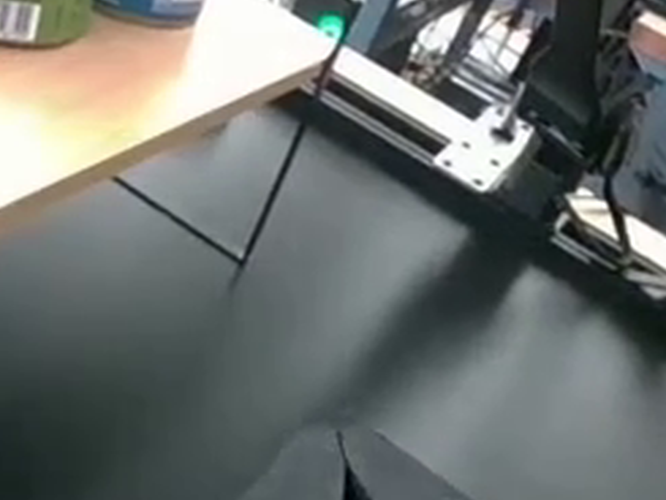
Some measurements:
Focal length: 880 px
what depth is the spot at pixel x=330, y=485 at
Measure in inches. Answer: Somewhere near 3.3 in.
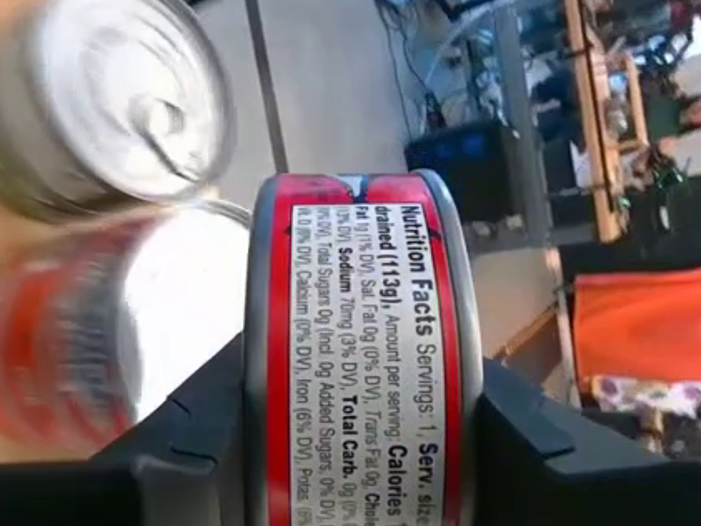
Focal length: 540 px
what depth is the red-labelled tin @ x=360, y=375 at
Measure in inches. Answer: Somewhere near 2.9 in.
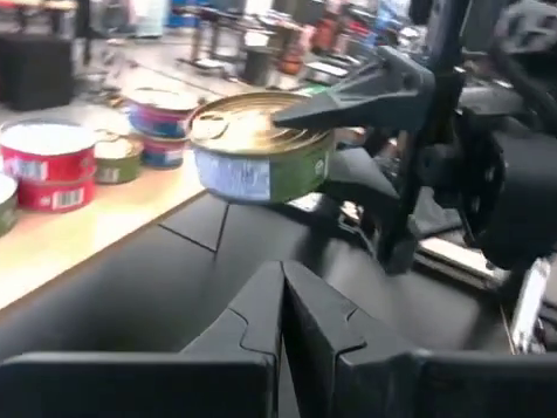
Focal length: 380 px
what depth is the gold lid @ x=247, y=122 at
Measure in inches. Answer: Somewhere near 8.5 in.
